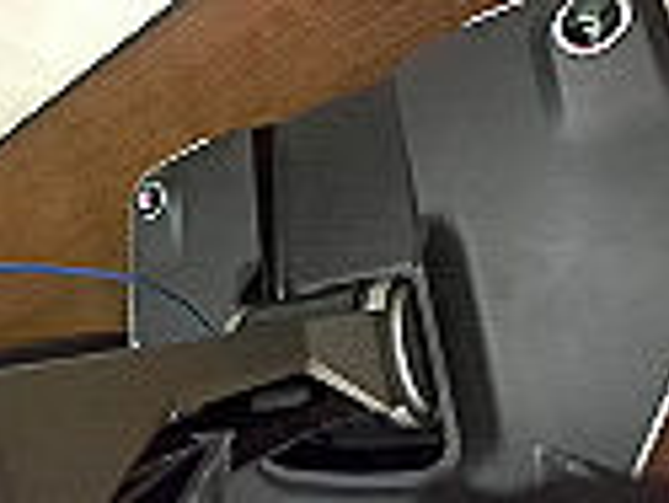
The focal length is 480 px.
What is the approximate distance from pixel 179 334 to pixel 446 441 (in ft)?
1.167

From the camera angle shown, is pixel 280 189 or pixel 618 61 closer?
pixel 618 61

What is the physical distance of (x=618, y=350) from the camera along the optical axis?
37.6 cm

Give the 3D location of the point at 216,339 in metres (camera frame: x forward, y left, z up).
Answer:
(0.248, 0.061, -0.046)

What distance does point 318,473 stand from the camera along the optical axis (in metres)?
0.440

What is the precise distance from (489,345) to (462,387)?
4.3cm

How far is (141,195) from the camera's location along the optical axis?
64.8cm

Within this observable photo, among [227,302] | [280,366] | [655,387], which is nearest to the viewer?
[280,366]

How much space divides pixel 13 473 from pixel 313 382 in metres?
0.223

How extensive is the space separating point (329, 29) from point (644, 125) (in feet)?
1.653

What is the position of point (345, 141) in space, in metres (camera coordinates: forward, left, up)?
(0.572, -0.012, 0.130)

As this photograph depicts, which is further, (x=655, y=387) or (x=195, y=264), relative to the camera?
(x=195, y=264)

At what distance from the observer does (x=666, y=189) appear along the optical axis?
37.7 centimetres

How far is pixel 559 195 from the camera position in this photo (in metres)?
0.411

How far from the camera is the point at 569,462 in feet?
0.378

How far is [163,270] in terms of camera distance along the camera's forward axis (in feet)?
2.087

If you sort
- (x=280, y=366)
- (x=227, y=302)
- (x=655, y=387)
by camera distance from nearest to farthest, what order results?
(x=280, y=366), (x=655, y=387), (x=227, y=302)

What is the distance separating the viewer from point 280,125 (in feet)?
2.063

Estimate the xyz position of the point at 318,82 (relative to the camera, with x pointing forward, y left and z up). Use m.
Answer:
(0.761, 0.026, 0.266)

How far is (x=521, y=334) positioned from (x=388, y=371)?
0.119 metres

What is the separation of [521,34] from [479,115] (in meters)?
0.078

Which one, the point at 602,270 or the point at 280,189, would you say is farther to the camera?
the point at 280,189

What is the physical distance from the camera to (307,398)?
340 millimetres
